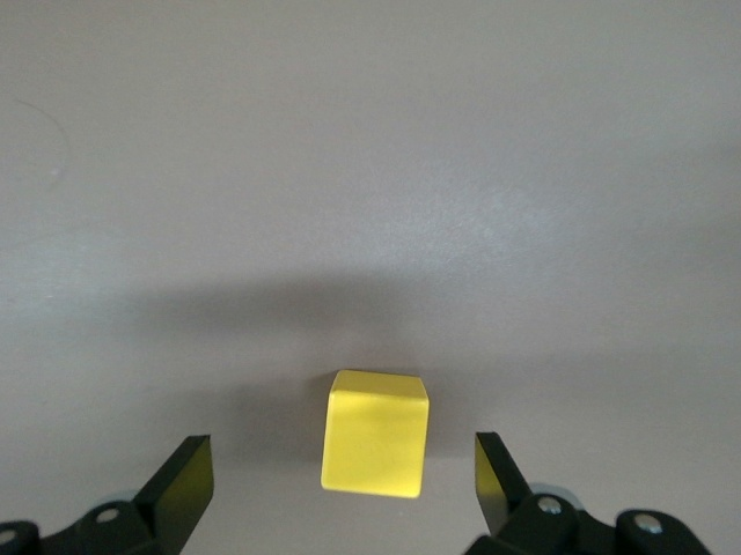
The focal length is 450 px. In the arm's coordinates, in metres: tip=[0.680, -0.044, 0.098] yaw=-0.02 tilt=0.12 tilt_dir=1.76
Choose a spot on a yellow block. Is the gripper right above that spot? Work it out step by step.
Yellow block: pixel (376, 413)
Spot straight below the gripper: (353, 399)
Gap right in the picture: about 0.011 m
Gap up in the picture: about -0.007 m
Picture right, in the arm's axes = (cos(yaw), sin(yaw)) = (cos(-0.02), sin(-0.02)) = (1.000, -0.020)
Picture up, in the arm's axes = (-sin(yaw), cos(yaw)) = (0.020, 1.000)
Move = gap right * picture right + gap up * picture up = 0.011 * (1.000, -0.020) + (-0.007) * (0.020, 1.000) = (0.011, -0.007) m
New position = tip + move = (0.680, -0.044) + (0.011, -0.007) = (0.691, -0.051) m
Distance to move = sqrt(0.011^2 + (-0.007)^2) = 0.013 m
Lined up (within 0.02 m)? 0.013 < 0.02, so yes
